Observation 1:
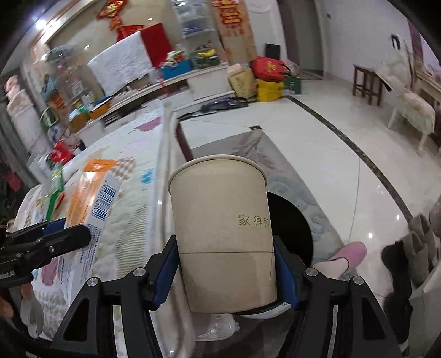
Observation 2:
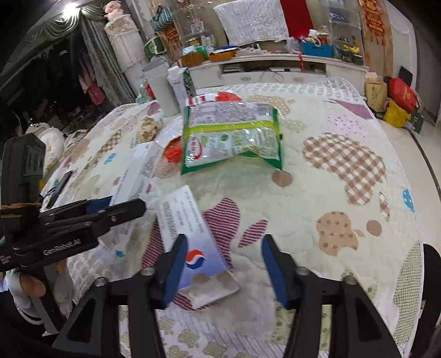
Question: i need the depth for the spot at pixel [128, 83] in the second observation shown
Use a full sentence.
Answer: The range from the camera to the spot at pixel [128, 83] in the second observation shown is 1809 mm.

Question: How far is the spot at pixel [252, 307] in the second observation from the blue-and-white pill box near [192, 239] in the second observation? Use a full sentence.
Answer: The straight-line distance between the spot at pixel [252, 307] in the second observation and the blue-and-white pill box near [192, 239] in the second observation is 80 mm.

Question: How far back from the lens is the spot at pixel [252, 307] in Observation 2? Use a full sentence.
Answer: Along the camera's viewing axis, the spot at pixel [252, 307] in Observation 2 is 117 mm out.

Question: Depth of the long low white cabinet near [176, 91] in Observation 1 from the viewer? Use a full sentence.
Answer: The long low white cabinet near [176, 91] in Observation 1 is at a depth of 1522 mm.

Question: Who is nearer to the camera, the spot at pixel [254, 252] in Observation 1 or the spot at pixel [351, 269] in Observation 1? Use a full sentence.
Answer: Between the spot at pixel [254, 252] in Observation 1 and the spot at pixel [351, 269] in Observation 1, the lens is nearest to the spot at pixel [254, 252] in Observation 1.

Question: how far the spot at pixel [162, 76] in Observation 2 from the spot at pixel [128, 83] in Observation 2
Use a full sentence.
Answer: The vector from the spot at pixel [162, 76] in Observation 2 to the spot at pixel [128, 83] in Observation 2 has a length of 2333 mm.

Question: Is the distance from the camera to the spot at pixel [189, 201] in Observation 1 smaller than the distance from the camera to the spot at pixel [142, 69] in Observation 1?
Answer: Yes

